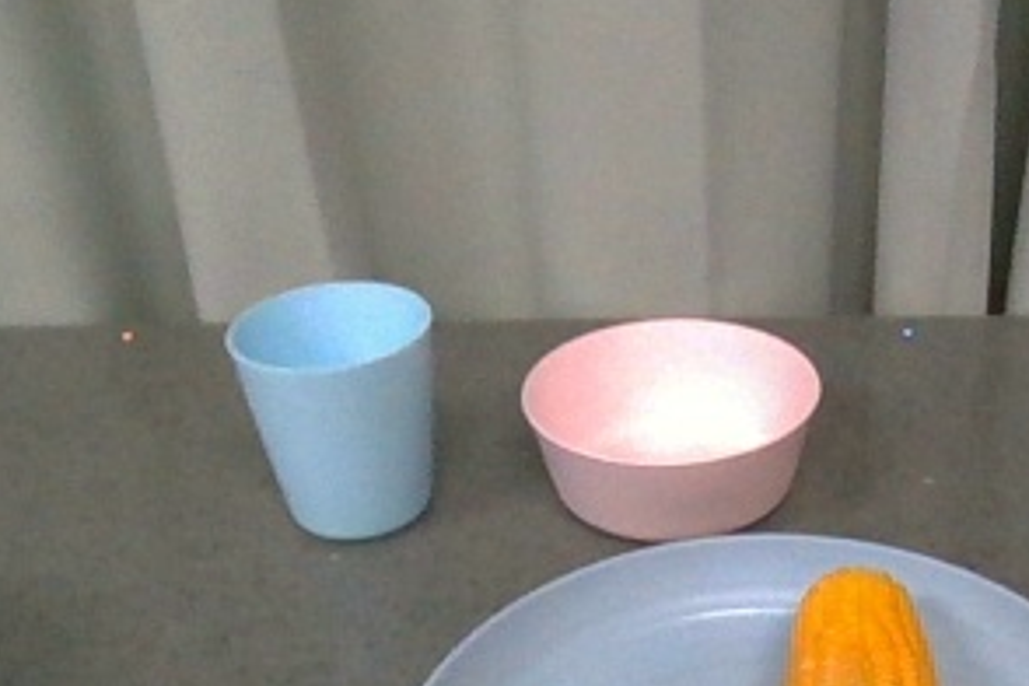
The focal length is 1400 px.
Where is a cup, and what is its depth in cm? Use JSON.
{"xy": [327, 411], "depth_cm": 50.6}
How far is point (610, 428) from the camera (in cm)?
59.6
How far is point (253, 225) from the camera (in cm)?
68.5
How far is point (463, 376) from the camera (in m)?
0.66
